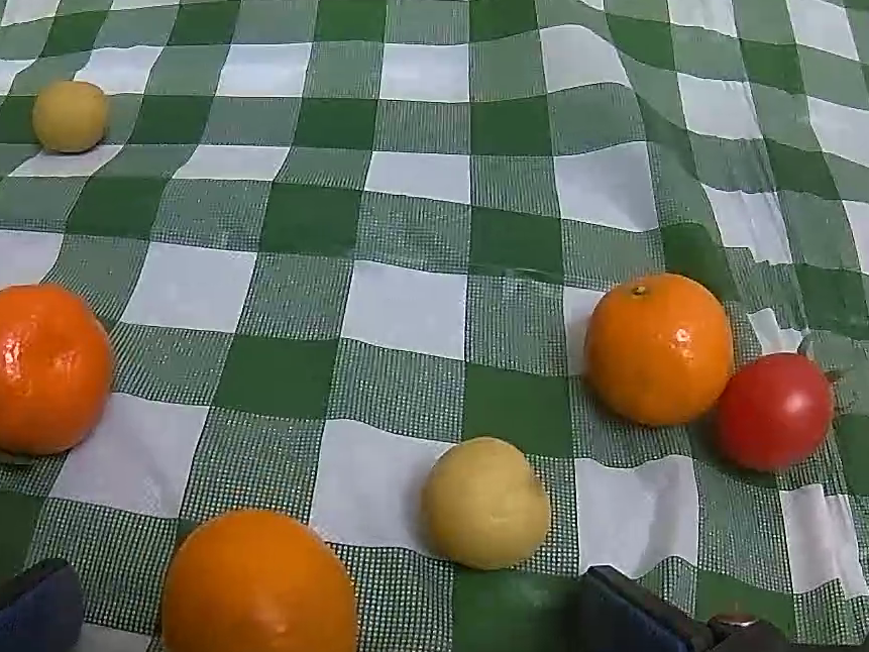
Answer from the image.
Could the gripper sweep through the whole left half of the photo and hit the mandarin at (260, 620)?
Yes
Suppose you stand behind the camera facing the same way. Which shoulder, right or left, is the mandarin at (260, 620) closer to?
Left
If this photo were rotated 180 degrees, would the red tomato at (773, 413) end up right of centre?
No
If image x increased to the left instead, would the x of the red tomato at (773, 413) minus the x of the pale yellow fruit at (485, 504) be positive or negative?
Negative
